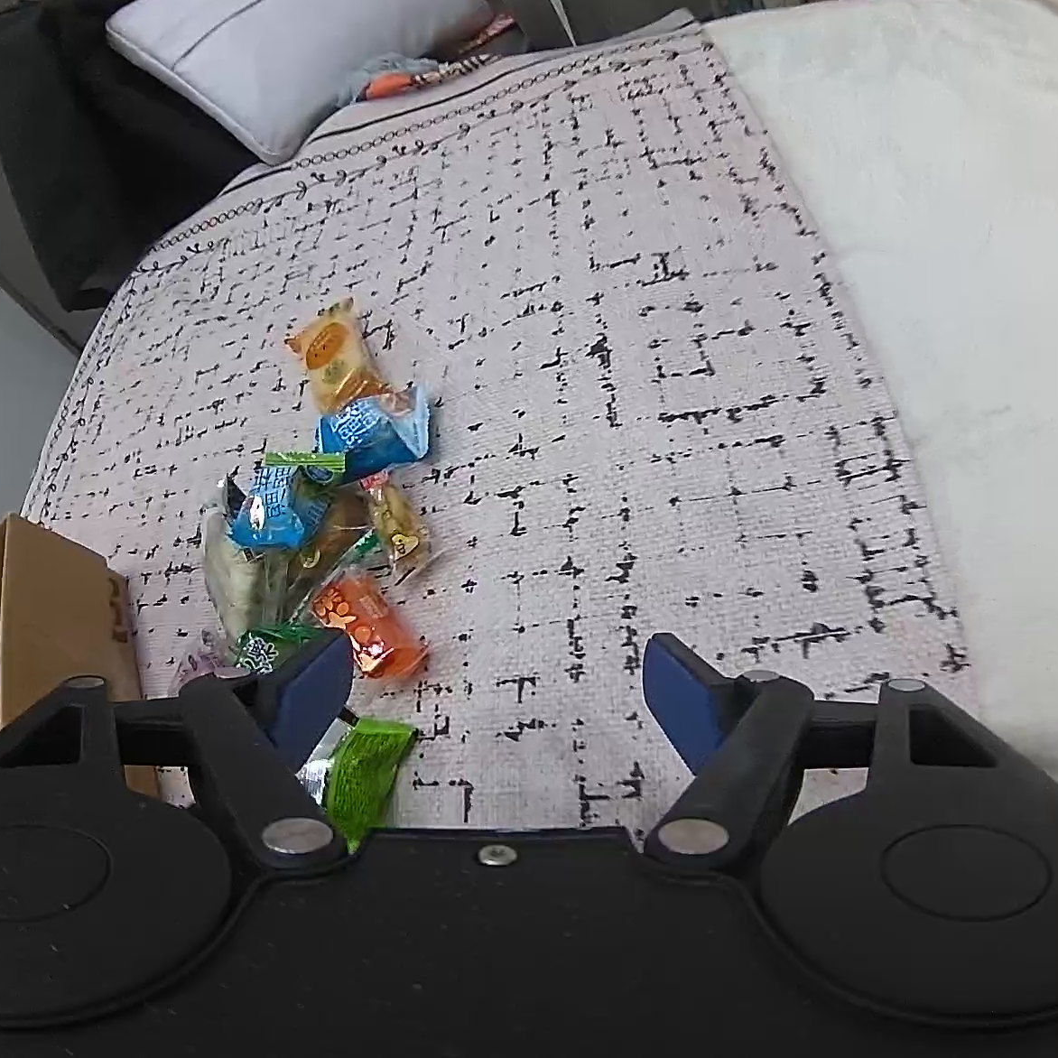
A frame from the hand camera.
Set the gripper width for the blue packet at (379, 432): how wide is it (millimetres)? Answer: 34 mm
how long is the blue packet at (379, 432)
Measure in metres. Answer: 0.055 m
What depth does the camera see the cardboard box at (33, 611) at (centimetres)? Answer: 28.5 cm
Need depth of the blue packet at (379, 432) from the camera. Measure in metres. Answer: 0.306 m
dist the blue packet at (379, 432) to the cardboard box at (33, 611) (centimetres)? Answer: 20.8 cm
